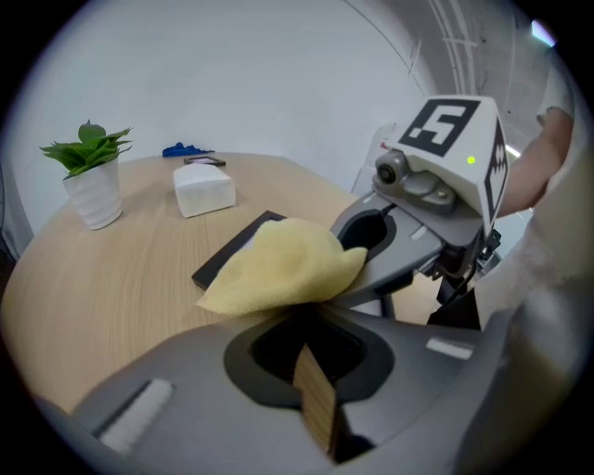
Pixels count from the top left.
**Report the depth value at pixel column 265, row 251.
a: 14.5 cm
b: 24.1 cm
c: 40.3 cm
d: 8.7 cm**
d

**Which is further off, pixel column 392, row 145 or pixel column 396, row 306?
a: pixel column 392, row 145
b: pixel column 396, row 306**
b

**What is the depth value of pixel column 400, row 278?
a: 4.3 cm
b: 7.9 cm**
b

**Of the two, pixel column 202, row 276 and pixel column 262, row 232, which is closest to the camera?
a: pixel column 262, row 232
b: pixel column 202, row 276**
a

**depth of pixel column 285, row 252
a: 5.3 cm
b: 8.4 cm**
b

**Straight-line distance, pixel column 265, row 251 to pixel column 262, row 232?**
1.4 cm

